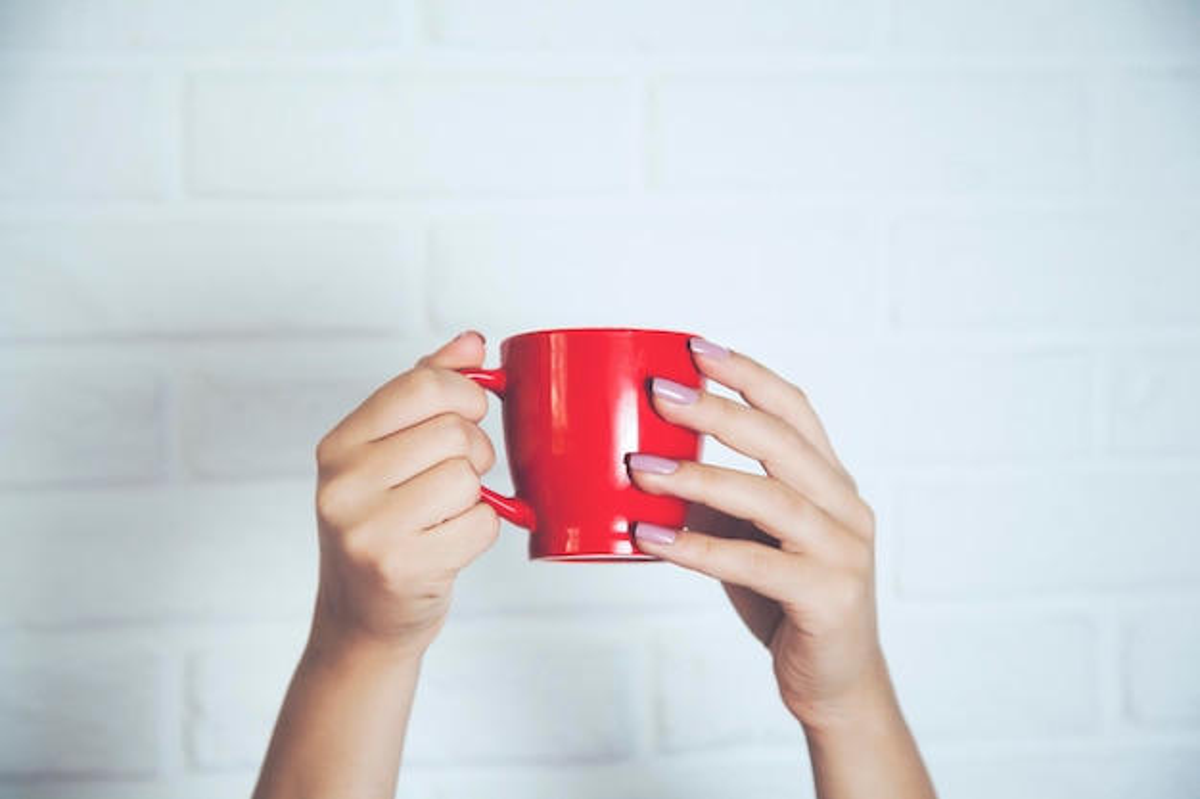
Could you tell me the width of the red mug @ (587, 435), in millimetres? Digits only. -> 83
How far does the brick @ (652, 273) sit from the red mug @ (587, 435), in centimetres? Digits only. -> 30.3
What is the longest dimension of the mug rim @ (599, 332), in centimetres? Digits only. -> 8.2
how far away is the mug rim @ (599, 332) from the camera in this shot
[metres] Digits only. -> 0.747
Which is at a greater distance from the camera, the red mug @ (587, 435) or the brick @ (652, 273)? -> brick
